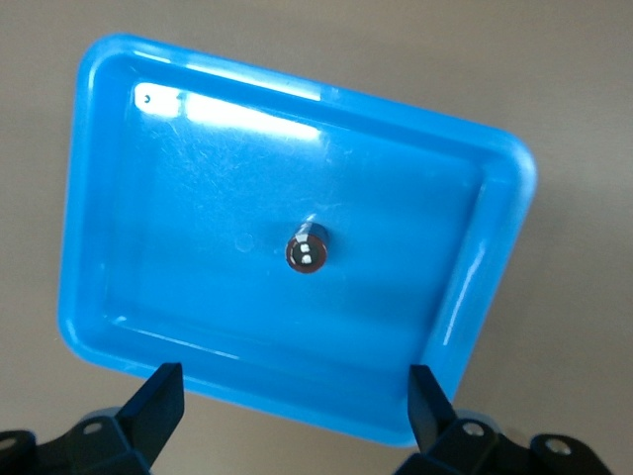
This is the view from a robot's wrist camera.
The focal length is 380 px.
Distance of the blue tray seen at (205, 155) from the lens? roughly 30 centimetres
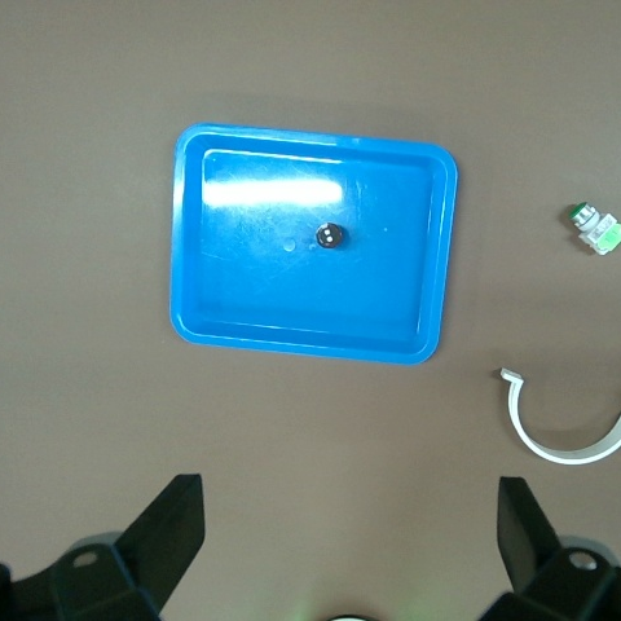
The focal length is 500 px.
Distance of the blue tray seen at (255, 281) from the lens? roughly 63 centimetres
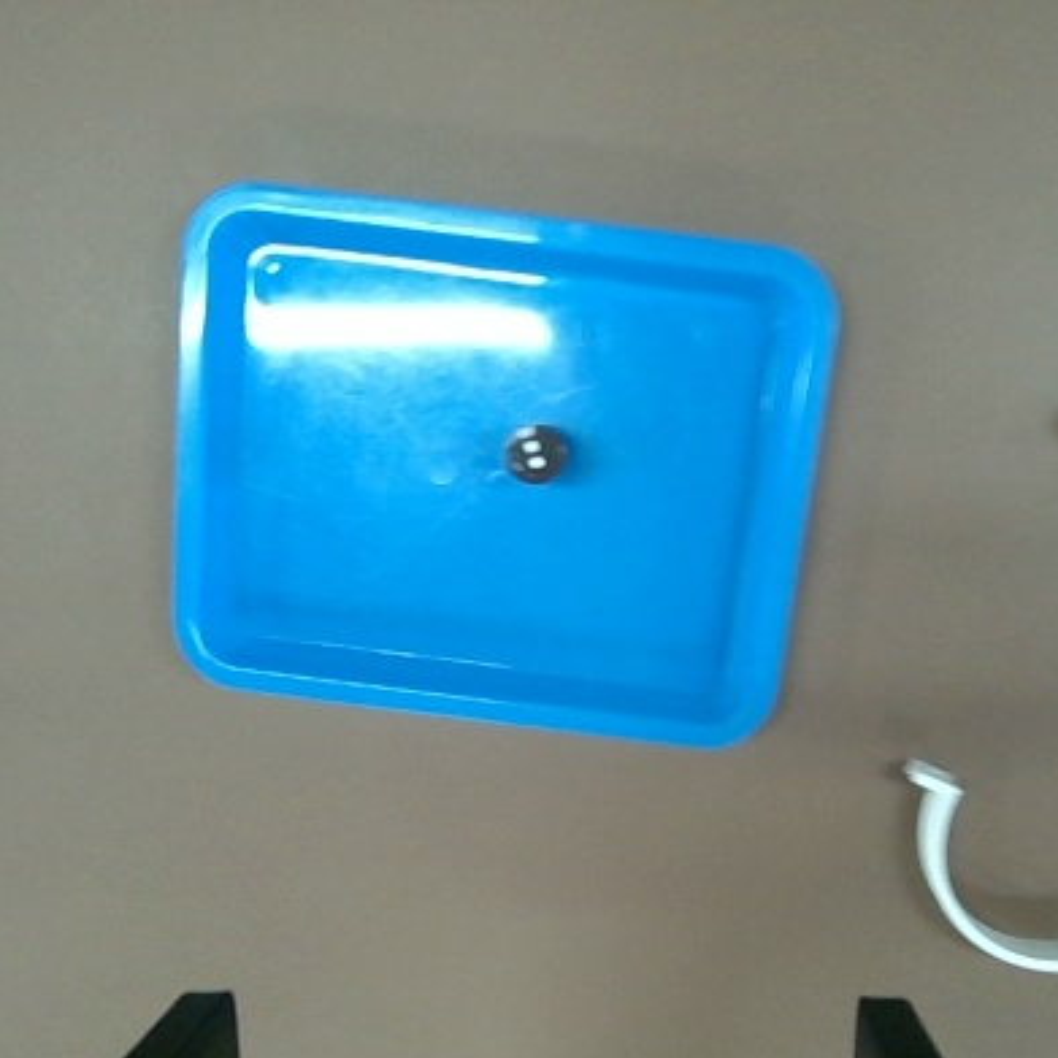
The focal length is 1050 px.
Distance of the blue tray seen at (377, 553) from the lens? roughly 59 centimetres
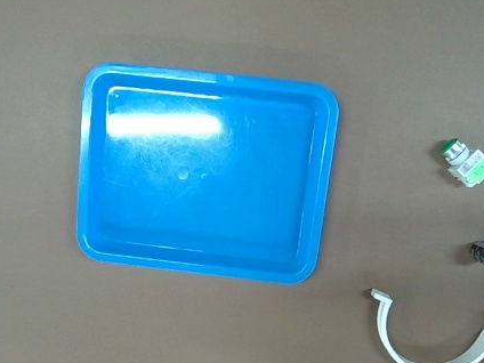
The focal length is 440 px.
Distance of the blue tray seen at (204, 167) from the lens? roughly 61 centimetres
